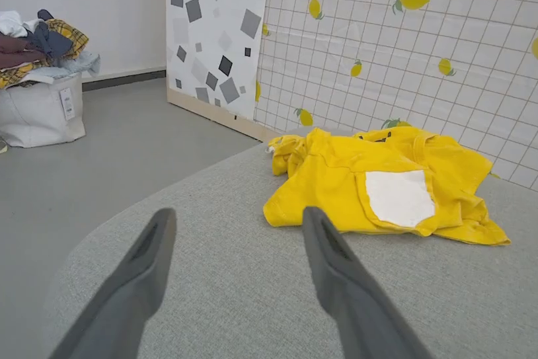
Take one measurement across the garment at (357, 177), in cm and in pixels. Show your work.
Physical span ≈ 22.6 cm
Endpoints: (273, 170), (476, 188)
Span in pixels = sqrt((476 - 273)^2 + (188 - 170)^2) = 204 px
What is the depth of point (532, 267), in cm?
27.4
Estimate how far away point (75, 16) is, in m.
1.54
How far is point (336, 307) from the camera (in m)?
0.08
